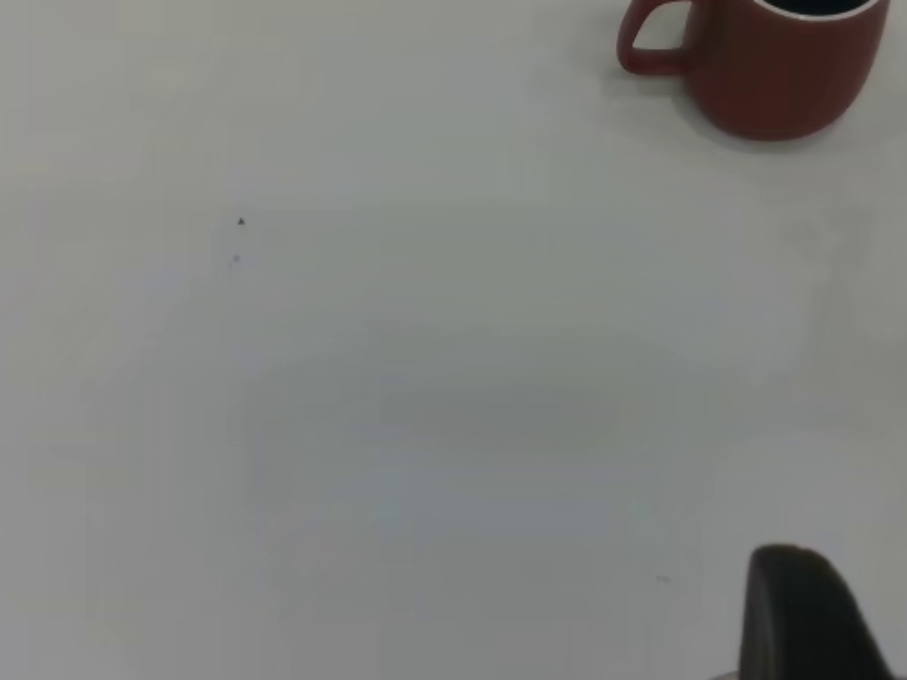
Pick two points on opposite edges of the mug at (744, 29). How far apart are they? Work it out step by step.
Physical span ≈ 12.3 cm
Opposite edges: (620, 29), (882, 29)
Span in the image = 882 - 620 = 262 px
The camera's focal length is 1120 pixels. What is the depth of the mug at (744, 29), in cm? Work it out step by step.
Distance from the camera = focal length * physical span / span in the image = 1120 * 12.3 / 262 = 52.6 cm
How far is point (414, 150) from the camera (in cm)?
56.7
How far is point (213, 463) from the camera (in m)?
0.494
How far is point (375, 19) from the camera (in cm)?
60.2
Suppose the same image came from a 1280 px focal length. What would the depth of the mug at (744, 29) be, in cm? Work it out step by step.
Distance from the camera = focal length * physical span / span in the image = 1280 * 12.3 / 262 = 60.1 cm
